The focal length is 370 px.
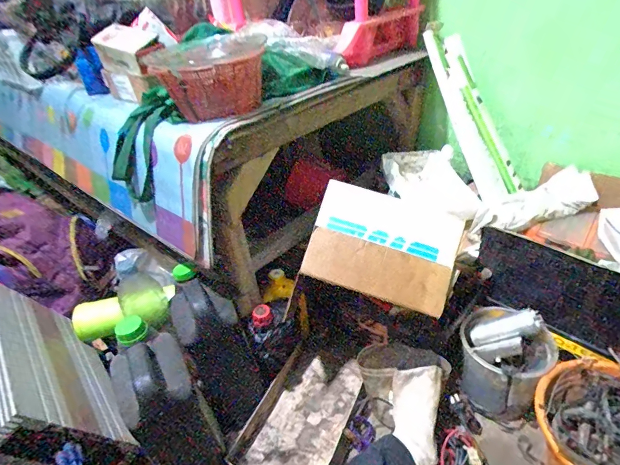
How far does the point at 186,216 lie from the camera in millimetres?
690

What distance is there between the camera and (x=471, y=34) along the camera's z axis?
2.956ft

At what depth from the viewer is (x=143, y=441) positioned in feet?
2.181

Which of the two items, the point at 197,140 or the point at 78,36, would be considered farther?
the point at 78,36

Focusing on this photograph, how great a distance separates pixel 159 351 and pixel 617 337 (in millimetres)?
815

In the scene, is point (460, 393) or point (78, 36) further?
point (78, 36)

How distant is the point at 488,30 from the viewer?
34.72 inches

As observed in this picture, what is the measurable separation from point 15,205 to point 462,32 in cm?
137.4

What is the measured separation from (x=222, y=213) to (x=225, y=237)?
2.33 inches

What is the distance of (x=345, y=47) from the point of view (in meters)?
0.805

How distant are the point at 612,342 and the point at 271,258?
0.699 metres

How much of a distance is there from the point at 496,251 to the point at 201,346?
2.049ft

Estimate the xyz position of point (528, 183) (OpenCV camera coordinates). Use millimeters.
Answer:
(601, -134, 998)

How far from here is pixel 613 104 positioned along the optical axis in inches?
31.61

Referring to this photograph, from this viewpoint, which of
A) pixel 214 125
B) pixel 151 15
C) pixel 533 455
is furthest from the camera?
pixel 151 15

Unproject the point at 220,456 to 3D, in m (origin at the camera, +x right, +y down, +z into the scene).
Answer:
(-0.176, 0.442, 0.746)

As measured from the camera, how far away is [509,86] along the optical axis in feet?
2.986

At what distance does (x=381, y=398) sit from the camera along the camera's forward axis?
2.472ft

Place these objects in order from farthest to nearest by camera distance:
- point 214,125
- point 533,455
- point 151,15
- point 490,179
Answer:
1. point 490,179
2. point 151,15
3. point 533,455
4. point 214,125

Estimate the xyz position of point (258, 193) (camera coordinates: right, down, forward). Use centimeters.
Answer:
(-10.2, -7.9, 75.6)

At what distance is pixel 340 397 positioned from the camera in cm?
84.0

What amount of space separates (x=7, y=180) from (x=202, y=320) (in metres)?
1.629

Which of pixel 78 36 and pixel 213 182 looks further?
pixel 78 36
